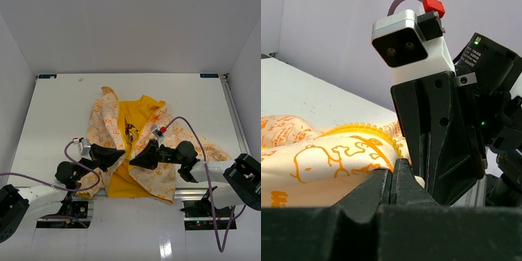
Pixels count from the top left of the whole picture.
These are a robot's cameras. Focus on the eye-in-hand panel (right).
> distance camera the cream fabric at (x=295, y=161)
about 11.9 cm
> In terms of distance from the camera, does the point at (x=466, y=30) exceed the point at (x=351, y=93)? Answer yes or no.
no
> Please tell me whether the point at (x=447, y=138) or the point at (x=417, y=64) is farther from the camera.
the point at (x=417, y=64)
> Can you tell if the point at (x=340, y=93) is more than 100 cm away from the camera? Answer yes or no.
no
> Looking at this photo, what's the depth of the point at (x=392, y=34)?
about 22.4 cm
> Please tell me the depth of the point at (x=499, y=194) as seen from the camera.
about 48.5 cm
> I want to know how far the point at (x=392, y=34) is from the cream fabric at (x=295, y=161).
about 14.7 cm
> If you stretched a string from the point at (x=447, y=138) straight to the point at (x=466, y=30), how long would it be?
about 56.9 cm
